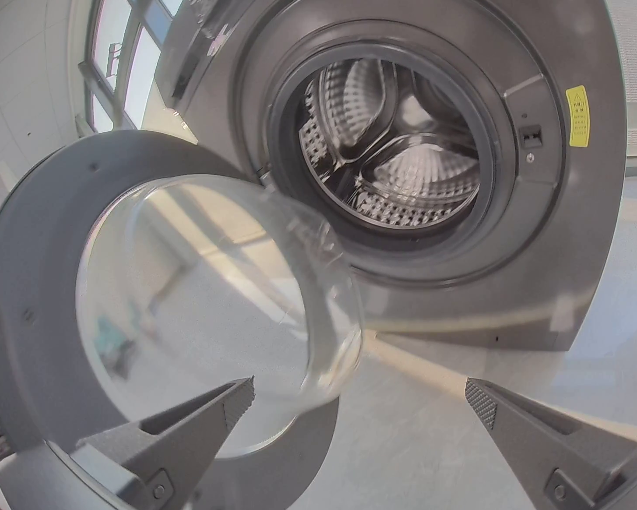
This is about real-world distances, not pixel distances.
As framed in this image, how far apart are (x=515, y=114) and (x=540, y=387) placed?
0.497 meters

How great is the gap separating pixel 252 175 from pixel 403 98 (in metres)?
0.348

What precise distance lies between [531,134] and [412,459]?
22.74 inches

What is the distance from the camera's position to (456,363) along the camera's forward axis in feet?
1.441

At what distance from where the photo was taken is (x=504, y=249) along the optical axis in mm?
236

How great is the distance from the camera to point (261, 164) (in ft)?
1.234

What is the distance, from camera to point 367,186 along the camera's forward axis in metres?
0.616

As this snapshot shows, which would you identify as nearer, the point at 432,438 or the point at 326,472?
the point at 432,438

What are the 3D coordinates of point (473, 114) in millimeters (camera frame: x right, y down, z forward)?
(138, -135, 163)

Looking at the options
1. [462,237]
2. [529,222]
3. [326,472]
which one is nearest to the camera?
[529,222]

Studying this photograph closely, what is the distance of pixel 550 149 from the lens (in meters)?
0.134

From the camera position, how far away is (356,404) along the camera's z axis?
1.689 ft

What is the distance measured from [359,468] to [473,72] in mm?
690

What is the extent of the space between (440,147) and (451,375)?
0.532m

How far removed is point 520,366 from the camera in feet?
1.098

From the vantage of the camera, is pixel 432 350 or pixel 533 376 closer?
pixel 533 376

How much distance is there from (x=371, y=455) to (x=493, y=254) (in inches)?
19.41

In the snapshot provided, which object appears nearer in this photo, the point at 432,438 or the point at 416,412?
the point at 432,438

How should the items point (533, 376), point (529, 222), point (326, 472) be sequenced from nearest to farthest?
point (529, 222)
point (533, 376)
point (326, 472)

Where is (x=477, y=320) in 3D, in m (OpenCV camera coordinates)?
(0.298, 0.122, 0.356)

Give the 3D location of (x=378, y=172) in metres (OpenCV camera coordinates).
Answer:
(0.158, -0.227, 0.594)

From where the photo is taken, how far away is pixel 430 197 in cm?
49.6

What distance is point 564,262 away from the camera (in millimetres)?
186
